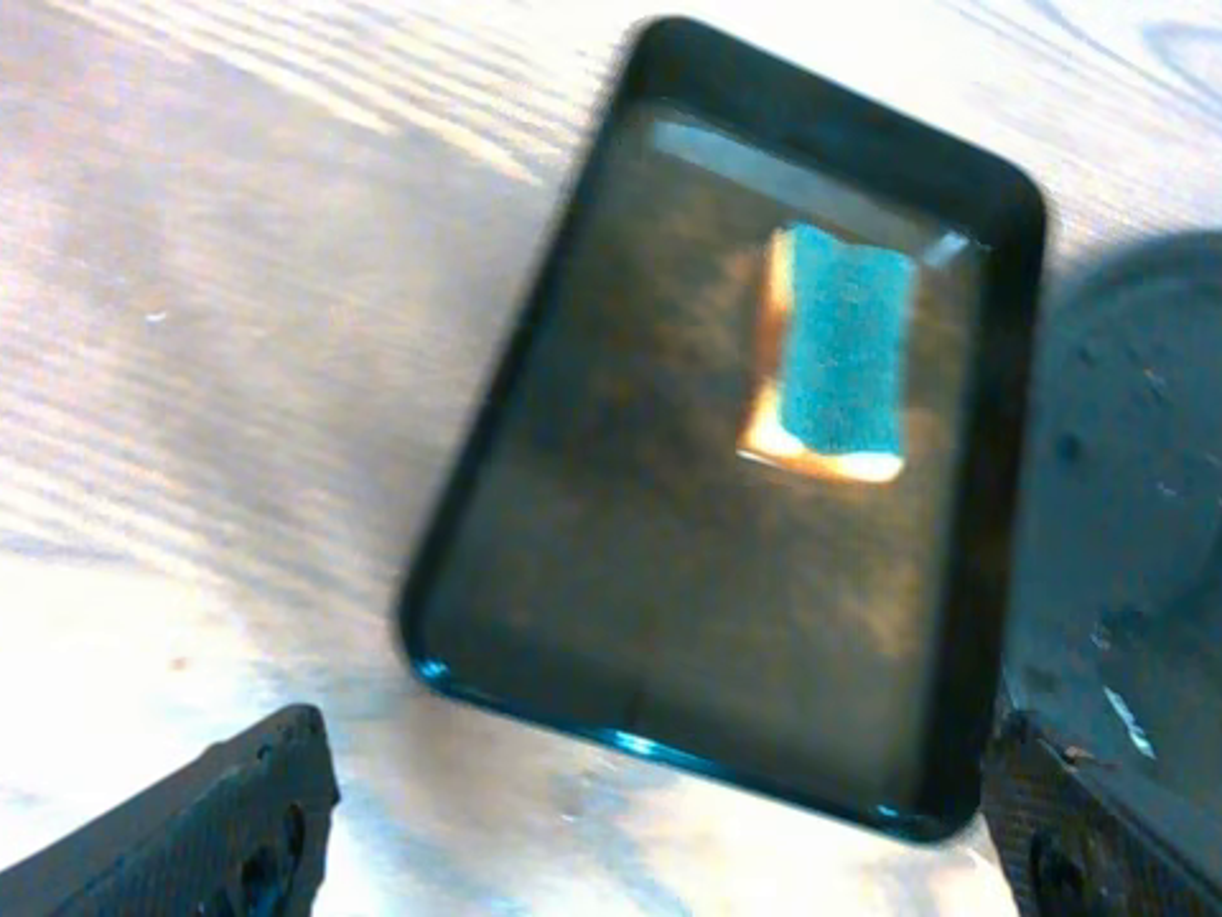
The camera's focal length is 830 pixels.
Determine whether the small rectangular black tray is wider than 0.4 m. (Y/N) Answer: N.
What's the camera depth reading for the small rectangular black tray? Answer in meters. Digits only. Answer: 0.281
